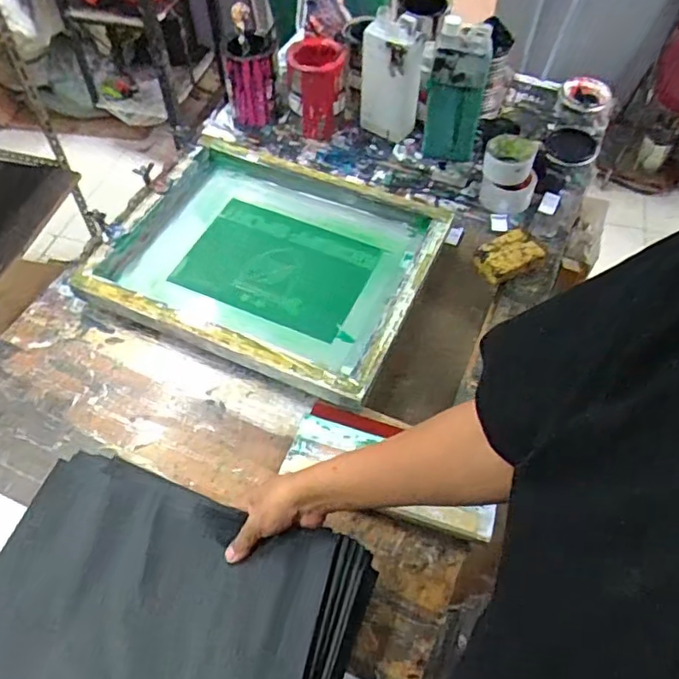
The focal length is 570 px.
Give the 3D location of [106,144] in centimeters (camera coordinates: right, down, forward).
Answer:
(-105.9, -88.8, 260.1)

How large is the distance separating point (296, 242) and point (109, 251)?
31.0cm

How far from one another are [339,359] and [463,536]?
0.999 feet

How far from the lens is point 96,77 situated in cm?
223.5

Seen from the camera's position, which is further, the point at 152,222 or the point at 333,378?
the point at 152,222

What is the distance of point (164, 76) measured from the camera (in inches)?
88.53

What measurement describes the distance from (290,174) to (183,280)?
0.294 m

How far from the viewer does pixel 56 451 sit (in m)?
0.789

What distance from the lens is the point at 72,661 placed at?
596 mm

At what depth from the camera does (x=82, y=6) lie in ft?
6.645

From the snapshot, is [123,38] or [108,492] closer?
[108,492]

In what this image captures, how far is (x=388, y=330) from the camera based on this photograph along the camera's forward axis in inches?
33.40

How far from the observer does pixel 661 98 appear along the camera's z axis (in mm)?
2149

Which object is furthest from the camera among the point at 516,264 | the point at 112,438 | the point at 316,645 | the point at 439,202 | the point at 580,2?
the point at 580,2

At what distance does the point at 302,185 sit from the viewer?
1062mm

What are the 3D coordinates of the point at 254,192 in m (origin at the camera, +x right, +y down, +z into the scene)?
(-0.157, -0.270, 1.055)

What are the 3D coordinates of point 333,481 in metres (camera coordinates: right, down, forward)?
(-0.007, 0.149, 0.602)

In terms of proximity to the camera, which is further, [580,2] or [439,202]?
[580,2]

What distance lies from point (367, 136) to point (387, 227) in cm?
24.1

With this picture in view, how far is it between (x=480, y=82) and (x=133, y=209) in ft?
2.170

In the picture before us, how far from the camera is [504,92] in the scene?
1.226 meters

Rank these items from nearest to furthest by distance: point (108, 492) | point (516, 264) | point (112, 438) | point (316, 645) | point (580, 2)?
1. point (316, 645)
2. point (108, 492)
3. point (112, 438)
4. point (516, 264)
5. point (580, 2)

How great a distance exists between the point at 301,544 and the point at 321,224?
23.39 inches
